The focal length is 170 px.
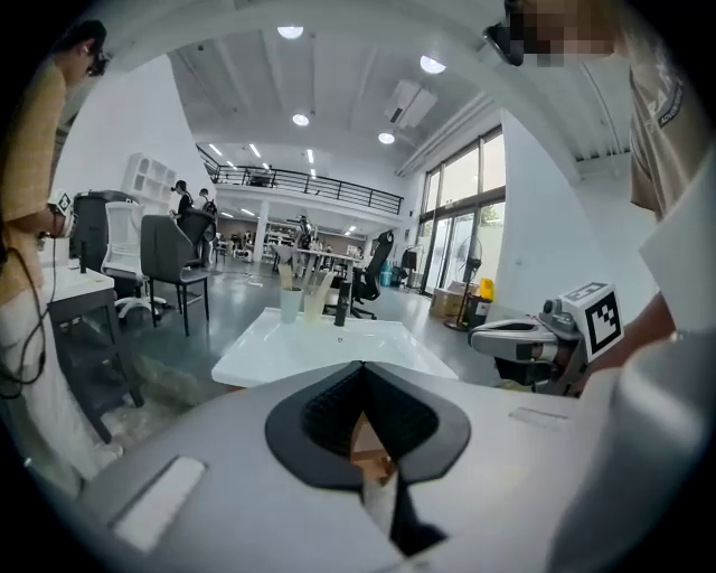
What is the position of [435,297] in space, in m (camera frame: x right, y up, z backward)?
(1.399, -0.258, -2.984)

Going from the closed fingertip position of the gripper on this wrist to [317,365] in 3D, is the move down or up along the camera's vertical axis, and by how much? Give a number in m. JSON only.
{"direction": "down", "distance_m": 0.138}

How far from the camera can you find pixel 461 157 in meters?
3.514

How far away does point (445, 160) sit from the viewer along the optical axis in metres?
4.106

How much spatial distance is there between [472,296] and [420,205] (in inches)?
155.18

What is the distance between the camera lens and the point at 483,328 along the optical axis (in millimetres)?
192

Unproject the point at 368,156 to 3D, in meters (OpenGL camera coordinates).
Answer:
(0.282, 4.592, -5.221)

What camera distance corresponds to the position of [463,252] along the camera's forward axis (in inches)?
132.77

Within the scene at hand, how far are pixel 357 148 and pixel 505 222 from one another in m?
5.325

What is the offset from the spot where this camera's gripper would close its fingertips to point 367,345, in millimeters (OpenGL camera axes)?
(13, -143, -404)

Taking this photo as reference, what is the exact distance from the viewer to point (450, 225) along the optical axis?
3.897m

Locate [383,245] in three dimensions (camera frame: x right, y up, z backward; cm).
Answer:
(25.1, 42.4, -185.1)

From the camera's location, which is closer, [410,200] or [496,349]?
[496,349]

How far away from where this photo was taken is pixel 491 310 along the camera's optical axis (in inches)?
88.53

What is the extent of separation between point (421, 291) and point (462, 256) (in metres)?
1.658

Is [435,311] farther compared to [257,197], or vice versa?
[257,197]

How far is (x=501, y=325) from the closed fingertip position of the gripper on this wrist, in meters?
0.205

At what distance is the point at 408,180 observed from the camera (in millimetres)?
5734

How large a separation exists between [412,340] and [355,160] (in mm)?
6564

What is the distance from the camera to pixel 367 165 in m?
5.395

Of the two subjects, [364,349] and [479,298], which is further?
[479,298]

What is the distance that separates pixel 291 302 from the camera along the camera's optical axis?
0.554 m

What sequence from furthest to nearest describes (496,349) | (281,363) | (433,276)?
(433,276) → (281,363) → (496,349)

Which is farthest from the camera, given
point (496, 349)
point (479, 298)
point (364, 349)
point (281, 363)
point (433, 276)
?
point (433, 276)

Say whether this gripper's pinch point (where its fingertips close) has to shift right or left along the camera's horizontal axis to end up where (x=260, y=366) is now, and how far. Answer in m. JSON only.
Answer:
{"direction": "left", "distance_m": 0.221}

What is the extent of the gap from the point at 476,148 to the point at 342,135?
4176 millimetres

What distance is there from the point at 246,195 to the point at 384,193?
4812 mm
